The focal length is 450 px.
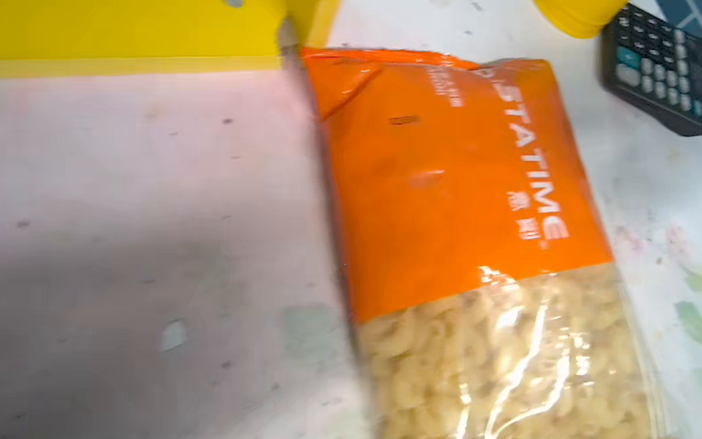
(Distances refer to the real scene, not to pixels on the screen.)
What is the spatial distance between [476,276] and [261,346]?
0.349 ft

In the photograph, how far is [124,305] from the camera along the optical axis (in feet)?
0.71

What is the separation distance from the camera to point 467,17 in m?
0.35

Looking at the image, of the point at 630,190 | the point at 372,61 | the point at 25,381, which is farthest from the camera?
the point at 630,190

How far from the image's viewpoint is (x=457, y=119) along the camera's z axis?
0.807ft

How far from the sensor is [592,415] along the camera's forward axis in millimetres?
218

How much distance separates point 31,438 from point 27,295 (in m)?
0.05

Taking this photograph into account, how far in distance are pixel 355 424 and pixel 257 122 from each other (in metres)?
0.16

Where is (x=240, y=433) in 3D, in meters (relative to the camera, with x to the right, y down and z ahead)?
(-0.045, 0.086, 0.210)

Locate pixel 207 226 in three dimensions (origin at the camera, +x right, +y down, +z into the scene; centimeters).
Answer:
(-6.6, 0.3, 23.8)

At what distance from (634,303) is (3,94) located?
381 mm

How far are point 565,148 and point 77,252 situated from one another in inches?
10.31

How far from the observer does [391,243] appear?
0.22 m

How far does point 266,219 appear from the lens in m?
0.25

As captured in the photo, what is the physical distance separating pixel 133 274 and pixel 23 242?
1.64 inches

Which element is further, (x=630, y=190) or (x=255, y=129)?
(x=630, y=190)

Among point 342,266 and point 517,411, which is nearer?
point 517,411

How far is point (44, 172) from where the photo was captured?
0.749 ft

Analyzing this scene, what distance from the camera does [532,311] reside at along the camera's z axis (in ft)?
0.72

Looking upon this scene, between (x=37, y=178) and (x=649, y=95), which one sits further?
(x=649, y=95)

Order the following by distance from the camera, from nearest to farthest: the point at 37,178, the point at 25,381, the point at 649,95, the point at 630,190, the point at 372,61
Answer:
the point at 25,381 < the point at 37,178 < the point at 372,61 < the point at 630,190 < the point at 649,95

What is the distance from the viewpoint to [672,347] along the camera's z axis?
294 mm

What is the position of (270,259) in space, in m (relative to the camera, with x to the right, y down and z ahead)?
(-0.037, 0.019, 0.240)
